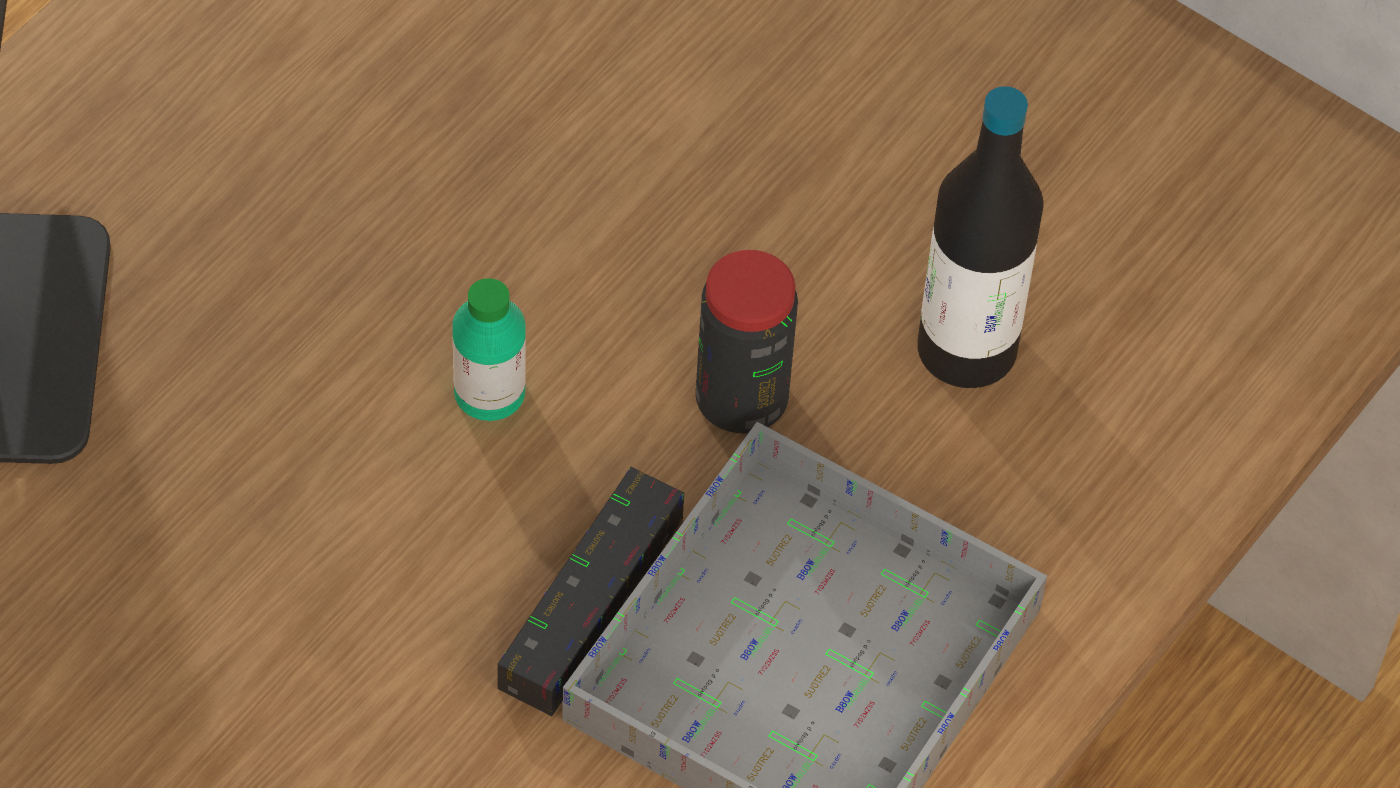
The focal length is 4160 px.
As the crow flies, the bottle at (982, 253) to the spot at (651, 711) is 0.40 meters.
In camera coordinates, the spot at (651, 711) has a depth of 2.95 meters.
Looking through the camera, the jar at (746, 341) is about 2.98 meters away.
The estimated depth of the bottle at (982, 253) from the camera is 2.97 meters.
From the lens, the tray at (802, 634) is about 2.99 meters away.
